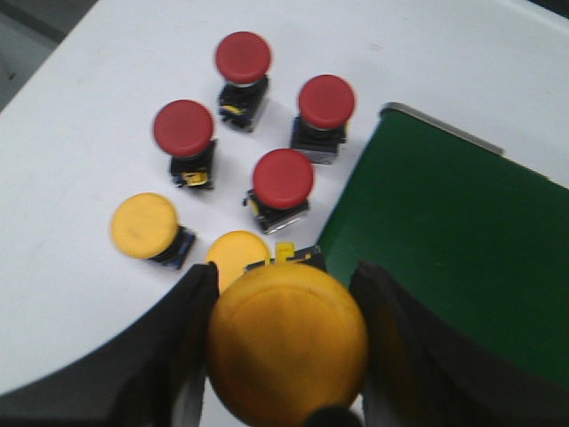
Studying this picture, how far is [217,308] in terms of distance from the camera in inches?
4.23

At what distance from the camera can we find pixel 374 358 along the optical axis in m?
0.103

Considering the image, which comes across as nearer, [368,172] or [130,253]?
[130,253]

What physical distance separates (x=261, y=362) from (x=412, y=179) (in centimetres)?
19.6

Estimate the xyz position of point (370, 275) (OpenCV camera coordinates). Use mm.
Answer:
(22, 21, 113)

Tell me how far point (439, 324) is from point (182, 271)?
25.2 cm

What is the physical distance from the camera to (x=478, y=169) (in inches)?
10.78

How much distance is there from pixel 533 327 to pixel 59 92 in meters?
0.373

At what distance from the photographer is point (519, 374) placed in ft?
0.230

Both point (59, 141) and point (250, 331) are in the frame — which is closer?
point (250, 331)

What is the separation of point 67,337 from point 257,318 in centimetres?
25.1

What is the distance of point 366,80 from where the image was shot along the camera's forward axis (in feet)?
1.217

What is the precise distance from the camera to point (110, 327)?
11.86 inches

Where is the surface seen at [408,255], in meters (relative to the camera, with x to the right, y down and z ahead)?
(0.072, 0.036, 0.255)

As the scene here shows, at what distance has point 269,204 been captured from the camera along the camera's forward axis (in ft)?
0.849

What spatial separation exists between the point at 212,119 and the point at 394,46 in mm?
196

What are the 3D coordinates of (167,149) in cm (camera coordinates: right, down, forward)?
(-7.1, -2.7, 26.5)

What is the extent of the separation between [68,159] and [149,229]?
13.3 cm

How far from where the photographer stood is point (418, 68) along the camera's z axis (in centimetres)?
37.7

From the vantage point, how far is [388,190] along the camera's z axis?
0.267 metres

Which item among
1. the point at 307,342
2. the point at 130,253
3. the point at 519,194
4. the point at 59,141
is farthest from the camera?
the point at 59,141

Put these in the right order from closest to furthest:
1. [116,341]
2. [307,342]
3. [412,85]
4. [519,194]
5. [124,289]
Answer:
1. [116,341]
2. [307,342]
3. [519,194]
4. [124,289]
5. [412,85]

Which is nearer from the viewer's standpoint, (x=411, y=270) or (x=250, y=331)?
(x=250, y=331)
